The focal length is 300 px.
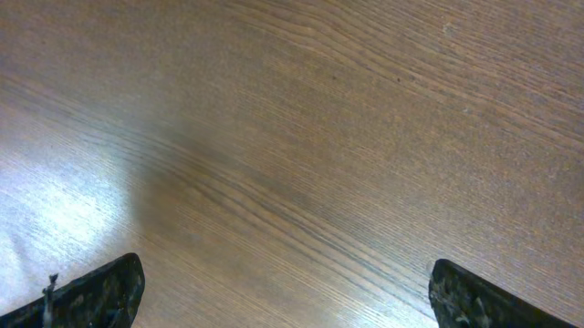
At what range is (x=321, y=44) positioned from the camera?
25.3 centimetres

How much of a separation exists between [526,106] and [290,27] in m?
0.198

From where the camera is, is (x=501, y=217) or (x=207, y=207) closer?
(x=501, y=217)

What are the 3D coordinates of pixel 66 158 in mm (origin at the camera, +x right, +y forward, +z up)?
(-240, 316, 6)

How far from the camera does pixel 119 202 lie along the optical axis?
307mm

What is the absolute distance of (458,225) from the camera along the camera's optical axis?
0.792 feet

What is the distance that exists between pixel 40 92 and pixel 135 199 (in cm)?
15.9

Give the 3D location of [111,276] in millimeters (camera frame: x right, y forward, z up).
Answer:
(-47, 78, -30)

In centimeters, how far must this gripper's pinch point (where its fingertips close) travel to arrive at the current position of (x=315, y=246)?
17.9

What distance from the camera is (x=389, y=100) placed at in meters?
0.245

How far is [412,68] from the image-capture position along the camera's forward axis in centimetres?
23.9

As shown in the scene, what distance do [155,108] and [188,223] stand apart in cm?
11.7

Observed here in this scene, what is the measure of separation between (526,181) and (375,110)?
5.08 inches

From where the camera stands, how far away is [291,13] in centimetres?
25.6

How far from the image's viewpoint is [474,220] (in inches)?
9.40

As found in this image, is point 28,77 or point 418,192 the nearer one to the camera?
point 418,192

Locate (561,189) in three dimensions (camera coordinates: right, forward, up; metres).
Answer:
(0.208, 0.225, -0.020)

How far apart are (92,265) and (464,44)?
41.7 cm

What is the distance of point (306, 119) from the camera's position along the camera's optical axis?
26.0 cm

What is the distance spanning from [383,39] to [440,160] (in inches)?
4.31

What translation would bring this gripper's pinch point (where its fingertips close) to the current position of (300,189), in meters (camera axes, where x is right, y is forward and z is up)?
(0.010, 0.171, 0.012)

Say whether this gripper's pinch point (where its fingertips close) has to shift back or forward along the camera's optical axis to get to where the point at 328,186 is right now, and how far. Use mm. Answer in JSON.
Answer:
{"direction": "forward", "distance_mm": 166}

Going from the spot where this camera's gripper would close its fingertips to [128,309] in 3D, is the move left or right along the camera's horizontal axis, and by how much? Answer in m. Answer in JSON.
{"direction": "left", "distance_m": 0.047}

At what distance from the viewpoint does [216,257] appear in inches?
11.37

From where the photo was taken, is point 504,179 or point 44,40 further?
point 44,40
